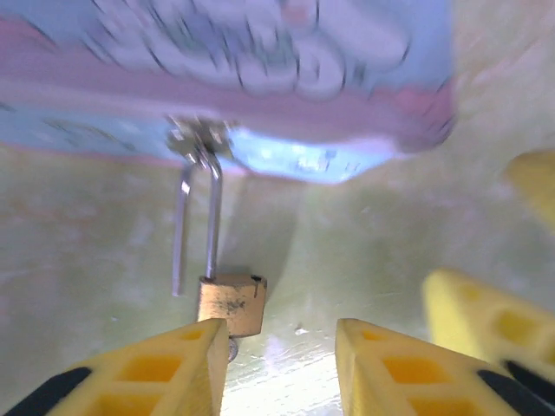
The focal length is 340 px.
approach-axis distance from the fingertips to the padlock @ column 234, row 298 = 3.9 centimeters
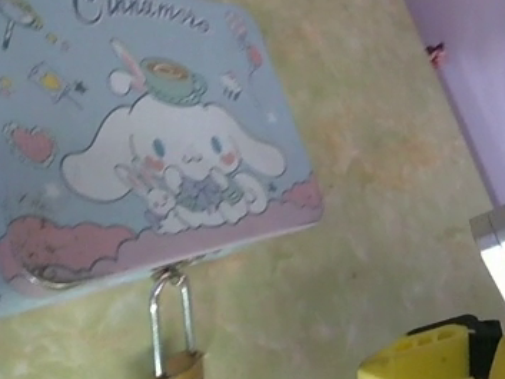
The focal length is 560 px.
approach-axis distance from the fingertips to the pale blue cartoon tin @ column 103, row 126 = 12.3 centimeters
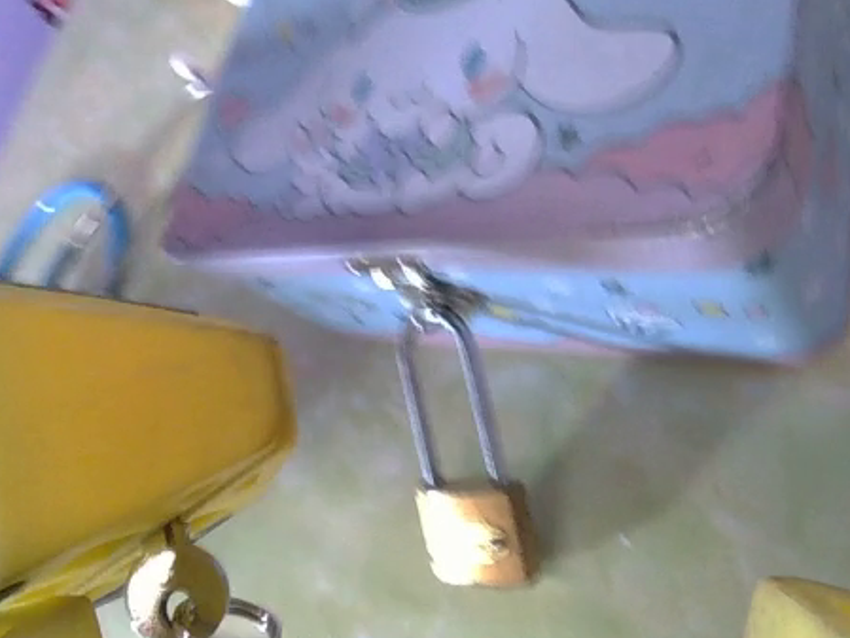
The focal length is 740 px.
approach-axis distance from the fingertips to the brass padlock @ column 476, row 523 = 8.1 centimeters
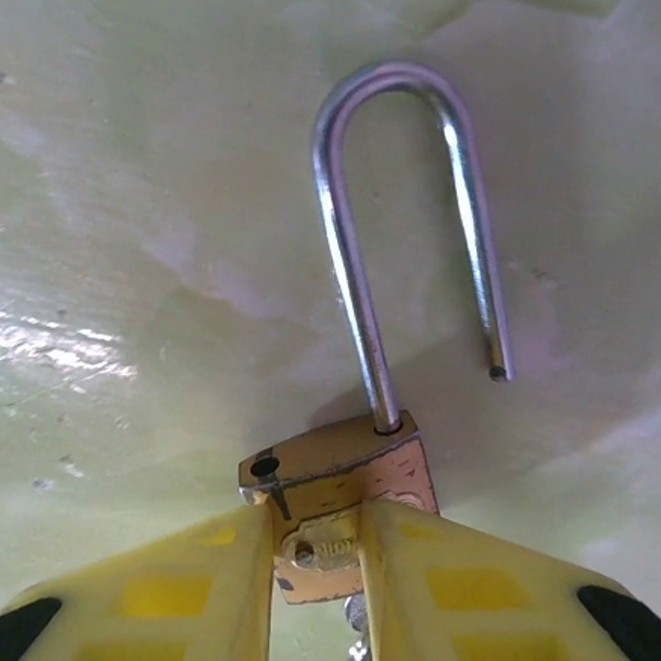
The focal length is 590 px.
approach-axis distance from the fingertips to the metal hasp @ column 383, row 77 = 1.9 centimeters
